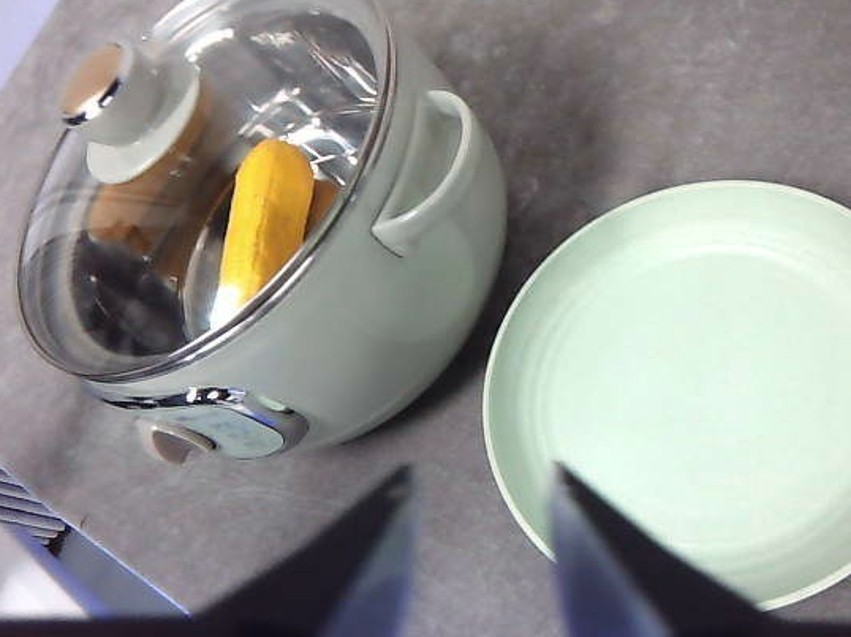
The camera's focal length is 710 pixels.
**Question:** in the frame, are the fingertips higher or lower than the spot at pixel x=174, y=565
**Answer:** Higher.

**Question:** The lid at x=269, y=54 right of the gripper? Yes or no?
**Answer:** No.

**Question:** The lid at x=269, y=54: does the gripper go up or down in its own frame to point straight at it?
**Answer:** Up.

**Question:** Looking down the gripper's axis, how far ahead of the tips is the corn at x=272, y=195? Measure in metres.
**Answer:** About 0.297 m.

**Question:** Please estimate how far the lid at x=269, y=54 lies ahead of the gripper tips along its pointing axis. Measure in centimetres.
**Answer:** About 34.1 cm.

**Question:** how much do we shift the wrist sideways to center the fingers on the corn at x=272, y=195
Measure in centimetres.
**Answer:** Left by 12.0 cm.

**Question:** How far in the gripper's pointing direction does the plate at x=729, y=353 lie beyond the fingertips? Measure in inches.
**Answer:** About 7.6 in.

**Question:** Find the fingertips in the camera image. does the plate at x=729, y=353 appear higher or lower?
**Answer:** Higher.

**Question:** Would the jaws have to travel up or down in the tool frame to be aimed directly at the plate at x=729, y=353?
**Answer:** Down.

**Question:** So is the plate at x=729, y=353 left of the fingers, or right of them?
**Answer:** Right.

